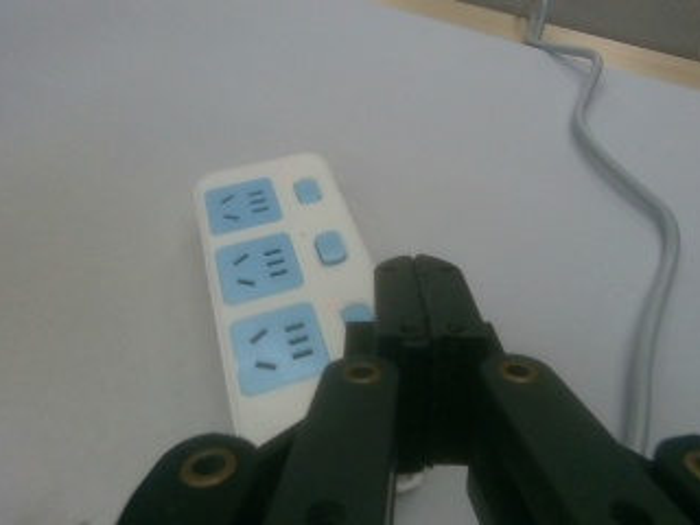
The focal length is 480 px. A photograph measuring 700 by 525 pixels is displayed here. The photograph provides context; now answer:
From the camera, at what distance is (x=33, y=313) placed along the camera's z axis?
23.6 centimetres

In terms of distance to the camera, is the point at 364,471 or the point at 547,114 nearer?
the point at 364,471

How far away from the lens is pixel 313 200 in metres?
0.24

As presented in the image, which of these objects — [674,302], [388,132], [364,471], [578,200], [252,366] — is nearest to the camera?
[364,471]

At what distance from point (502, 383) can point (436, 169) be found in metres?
0.24

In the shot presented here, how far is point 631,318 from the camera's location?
0.736 ft

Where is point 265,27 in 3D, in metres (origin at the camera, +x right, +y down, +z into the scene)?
(-0.074, -0.208, 0.422)

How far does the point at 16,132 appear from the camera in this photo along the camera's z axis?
0.33 meters

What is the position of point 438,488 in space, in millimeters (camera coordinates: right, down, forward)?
(34, 86, 180)

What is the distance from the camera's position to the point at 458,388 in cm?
7.9

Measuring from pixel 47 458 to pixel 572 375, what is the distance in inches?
8.68

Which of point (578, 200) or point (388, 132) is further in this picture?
point (388, 132)

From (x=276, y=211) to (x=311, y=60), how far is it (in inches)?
8.03

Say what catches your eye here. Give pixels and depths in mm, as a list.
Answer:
- white power strip (274, 292): 203 mm

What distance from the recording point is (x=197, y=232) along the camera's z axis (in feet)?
0.88

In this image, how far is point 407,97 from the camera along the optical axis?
34.9 centimetres

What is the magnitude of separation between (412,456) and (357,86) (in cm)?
32.4

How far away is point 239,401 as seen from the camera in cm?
17.3
